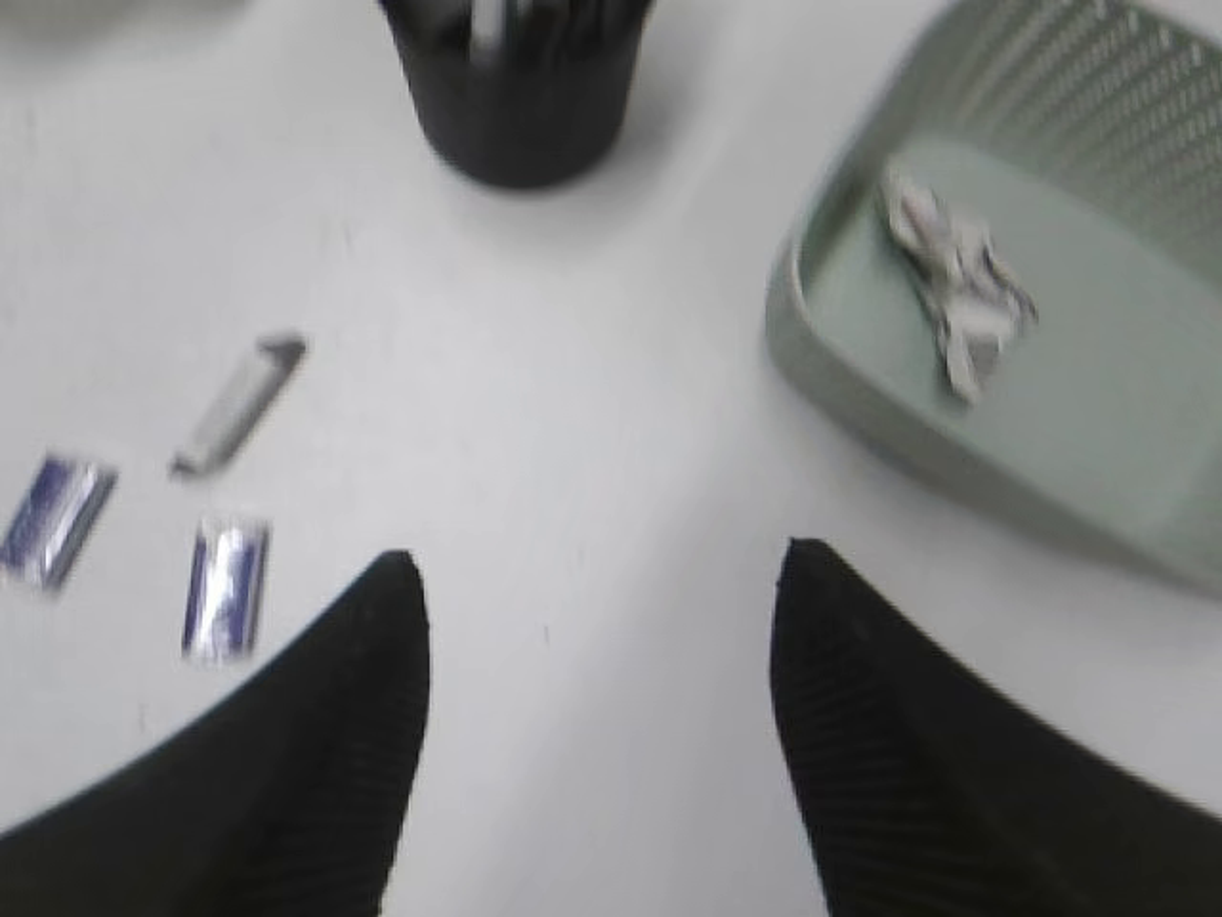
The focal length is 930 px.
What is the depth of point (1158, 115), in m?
0.30
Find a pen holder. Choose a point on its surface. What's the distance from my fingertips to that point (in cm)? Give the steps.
Where the fingertips would meet: pixel (605, 620), depth ≈ 12.1 cm
Pen holder: pixel (510, 123), depth ≈ 29.2 cm
Forward = object depth - fingertip depth = 29.2 - 12.1 = 17.1 cm
Right of the fingertips ≈ -3.1 cm
Down from the fingertips ≈ -11.9 cm
Straight-line distance = √(forward² + right² + down²) = √(17.1² + (-3.1)² + (-11.9)²) = 21.1 cm
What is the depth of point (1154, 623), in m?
0.35
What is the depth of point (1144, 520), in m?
0.35
